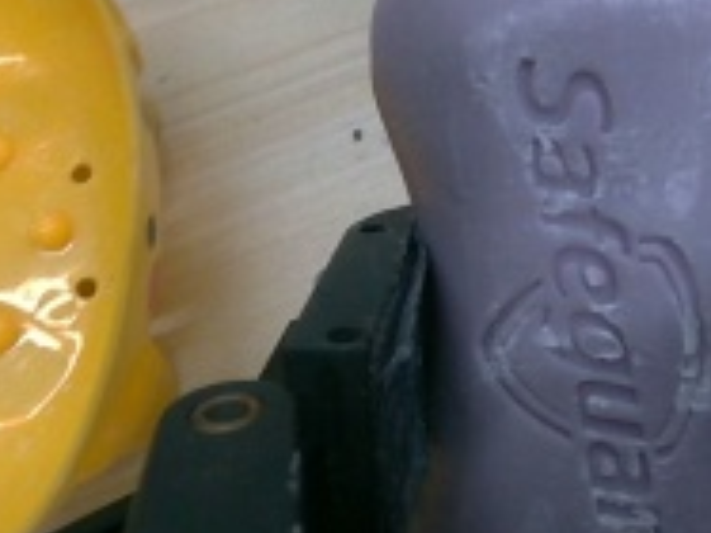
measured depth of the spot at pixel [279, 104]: 8 inches.
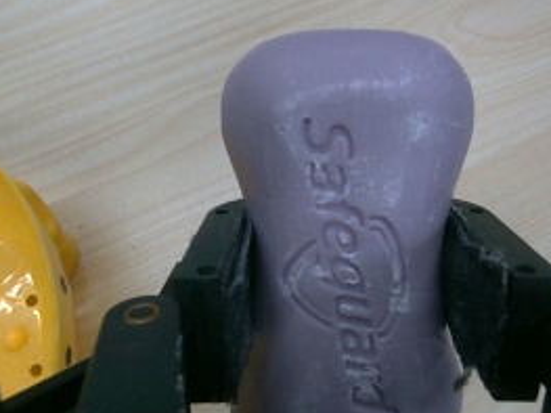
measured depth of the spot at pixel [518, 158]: 8 inches.
